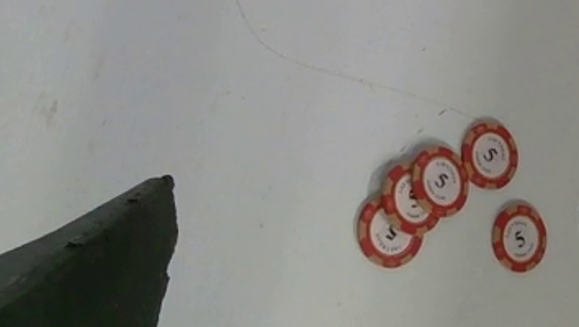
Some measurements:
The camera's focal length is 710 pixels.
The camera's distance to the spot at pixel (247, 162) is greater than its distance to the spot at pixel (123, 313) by 229 mm.
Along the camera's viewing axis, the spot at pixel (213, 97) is 349 mm out.
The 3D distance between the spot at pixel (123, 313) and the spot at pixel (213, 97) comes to 232 mm.
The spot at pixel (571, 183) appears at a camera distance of 430 mm.
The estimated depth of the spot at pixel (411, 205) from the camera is 380 mm.
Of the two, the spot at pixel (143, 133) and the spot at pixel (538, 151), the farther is the spot at pixel (538, 151).
